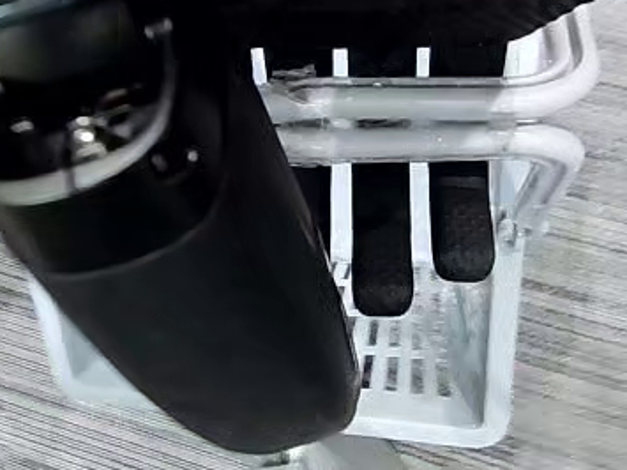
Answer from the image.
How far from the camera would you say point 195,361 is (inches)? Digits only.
2.4
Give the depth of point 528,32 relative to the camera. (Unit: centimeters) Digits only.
7.4
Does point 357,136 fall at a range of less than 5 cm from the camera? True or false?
False
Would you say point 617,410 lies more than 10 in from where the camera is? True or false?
True
